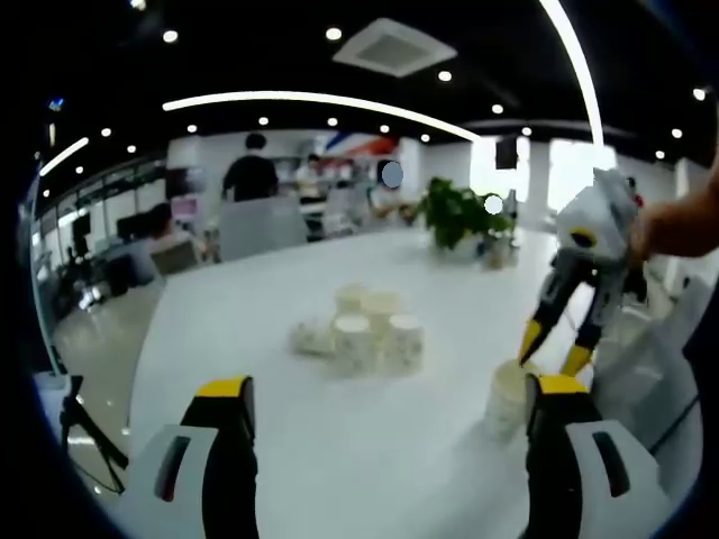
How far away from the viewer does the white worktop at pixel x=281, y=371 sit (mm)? 351 millimeters
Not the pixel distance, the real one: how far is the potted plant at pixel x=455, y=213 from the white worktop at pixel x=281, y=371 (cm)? 68 centimeters
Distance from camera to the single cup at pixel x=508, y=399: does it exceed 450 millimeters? no
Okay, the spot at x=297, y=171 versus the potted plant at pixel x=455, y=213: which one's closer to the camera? the potted plant at pixel x=455, y=213
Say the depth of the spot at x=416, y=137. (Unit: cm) 534 centimeters
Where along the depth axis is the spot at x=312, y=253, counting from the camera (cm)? 101 centimeters
